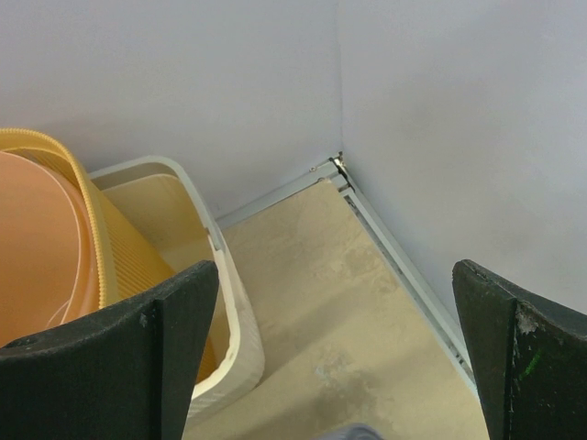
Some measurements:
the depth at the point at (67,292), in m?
Roughly 0.526 meters.
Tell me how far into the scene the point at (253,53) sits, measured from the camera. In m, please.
The camera is 0.446 meters from the point at (253,53).
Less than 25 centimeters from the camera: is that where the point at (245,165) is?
no
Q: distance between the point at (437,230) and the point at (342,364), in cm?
Straight line: 21.2 centimeters.
